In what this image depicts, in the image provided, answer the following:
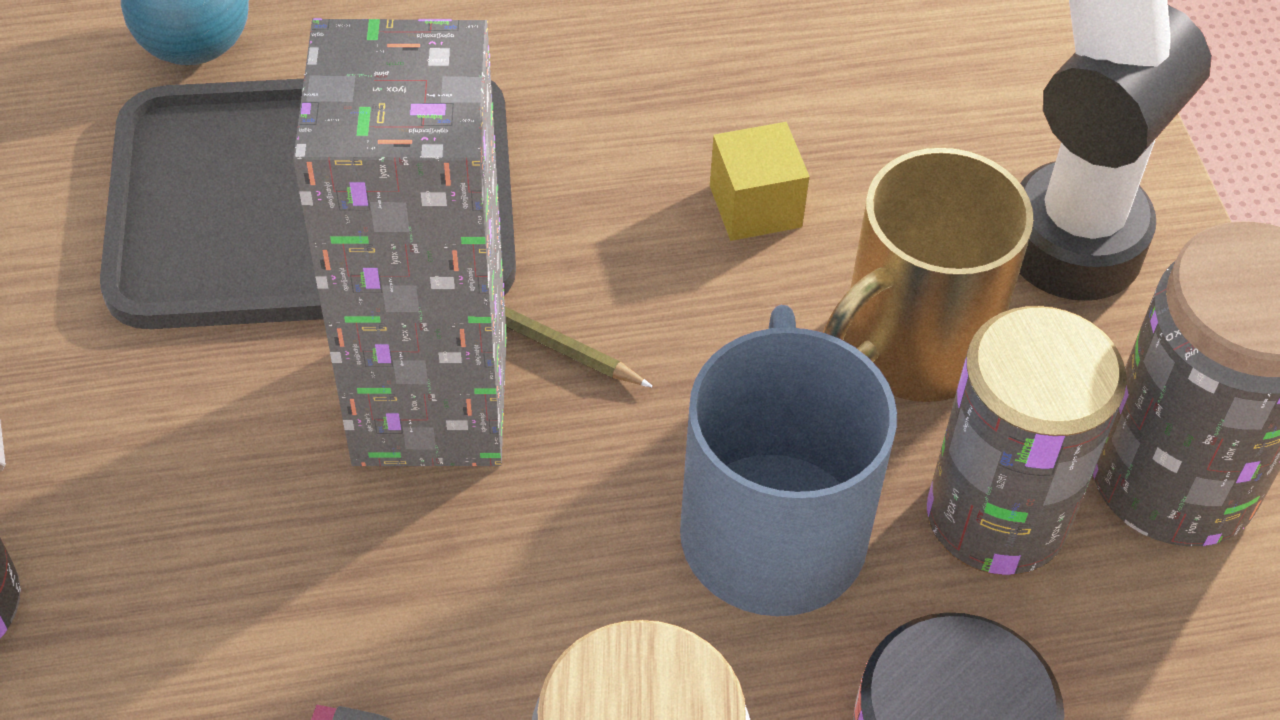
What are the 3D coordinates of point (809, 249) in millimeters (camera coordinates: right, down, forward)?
(88, -57, 957)

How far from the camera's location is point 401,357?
80.3 cm

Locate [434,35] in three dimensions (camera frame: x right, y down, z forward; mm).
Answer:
(-82, -130, 741)

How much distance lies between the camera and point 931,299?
0.84 meters

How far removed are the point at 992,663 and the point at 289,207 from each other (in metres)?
0.43

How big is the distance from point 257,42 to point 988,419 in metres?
0.50

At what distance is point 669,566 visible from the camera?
84.4cm

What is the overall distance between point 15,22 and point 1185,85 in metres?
0.64

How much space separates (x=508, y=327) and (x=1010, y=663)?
297 millimetres

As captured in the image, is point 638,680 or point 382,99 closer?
point 638,680

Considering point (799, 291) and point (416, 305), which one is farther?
point (799, 291)

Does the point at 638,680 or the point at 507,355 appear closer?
the point at 638,680

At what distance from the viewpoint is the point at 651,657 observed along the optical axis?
0.66 m

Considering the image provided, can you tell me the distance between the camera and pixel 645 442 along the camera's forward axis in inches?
34.82

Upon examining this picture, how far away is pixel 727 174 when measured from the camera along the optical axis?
93.7 cm

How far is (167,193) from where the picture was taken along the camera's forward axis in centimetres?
96.7

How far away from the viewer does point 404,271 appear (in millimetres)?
756
